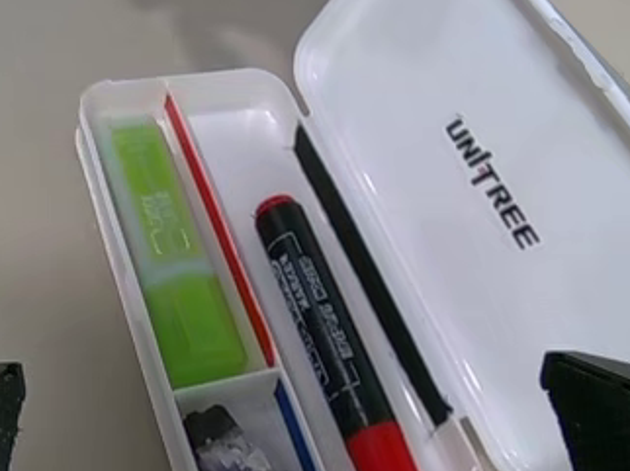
Operator: Say the depth of the green highlighter at <190, 317>. (in inches)
Robot: ~9.7 inches
Operator: How wide should I open the fingers to get around the green highlighter at <190, 317>? (in inches)
Robot: ~0.9 inches
